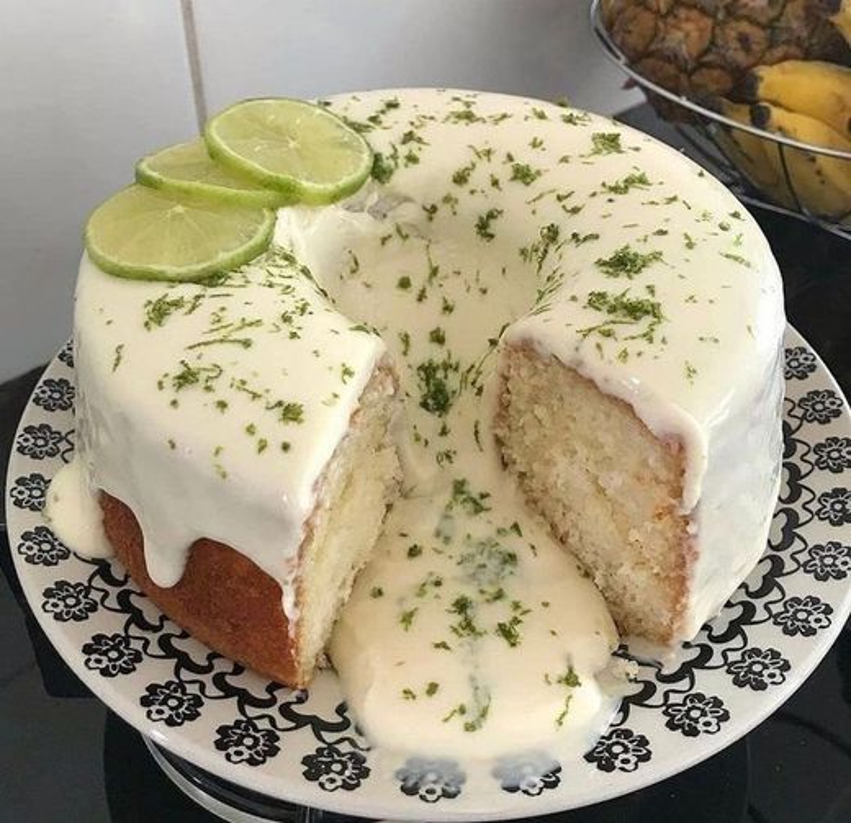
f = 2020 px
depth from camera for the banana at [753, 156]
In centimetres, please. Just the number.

77

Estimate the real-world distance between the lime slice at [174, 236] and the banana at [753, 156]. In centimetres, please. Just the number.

26

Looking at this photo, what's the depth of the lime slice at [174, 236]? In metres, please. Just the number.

0.62

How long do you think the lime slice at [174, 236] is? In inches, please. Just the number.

2

